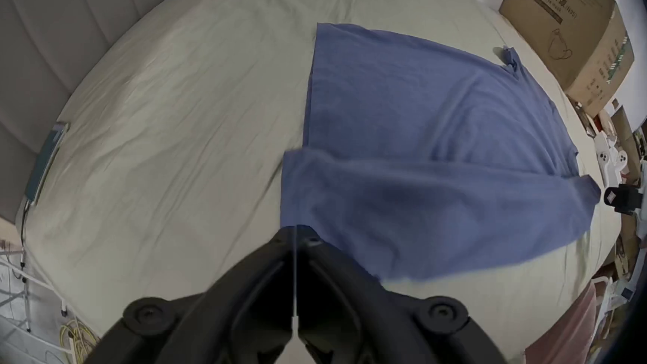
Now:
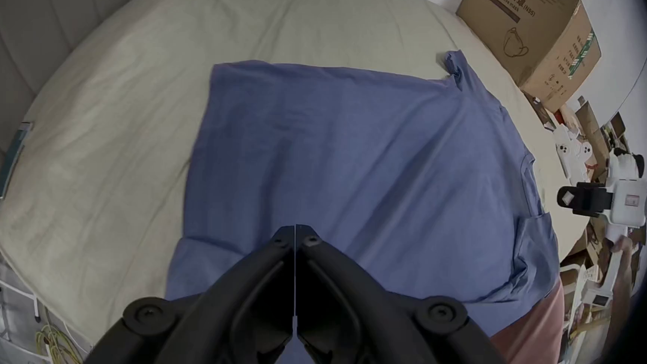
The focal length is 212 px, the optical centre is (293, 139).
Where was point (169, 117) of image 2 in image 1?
[243, 121]
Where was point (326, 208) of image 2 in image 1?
[425, 223]
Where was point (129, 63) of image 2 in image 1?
[182, 59]
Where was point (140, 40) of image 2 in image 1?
[191, 36]
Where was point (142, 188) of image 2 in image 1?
[217, 205]
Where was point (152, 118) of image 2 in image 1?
[222, 121]
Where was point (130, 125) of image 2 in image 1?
[193, 129]
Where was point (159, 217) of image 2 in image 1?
[244, 239]
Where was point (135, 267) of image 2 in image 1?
hidden
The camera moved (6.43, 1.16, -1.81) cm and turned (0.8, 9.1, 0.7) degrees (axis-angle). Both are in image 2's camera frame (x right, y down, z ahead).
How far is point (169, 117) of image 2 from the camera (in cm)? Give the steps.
In image 1: (243, 121)
Lens distortion: too large to triangulate
Estimated depth ≈ 23.7 cm
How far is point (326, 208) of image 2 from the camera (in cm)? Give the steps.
In image 1: (425, 223)
Lens distortion: too large to triangulate
Estimated depth ≈ 19.7 cm
